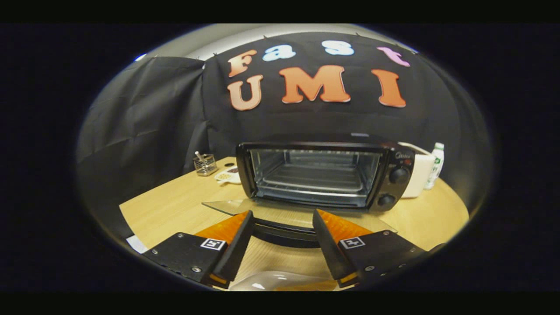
farther from camera: the small metal basket seen at <205, 164> than the toaster oven seen at <323, 175>? Reply YES or NO. Answer: YES
I'm wondering how far the toaster oven seen at <323, 175> is from the small metal basket seen at <205, 164>. (Unit: centimeters) Round it. Answer: Approx. 49 cm
What's the distance to the wooden table seen at <175, 205> from the camera position, in centimeters? Round it. Answer: Approx. 32 cm
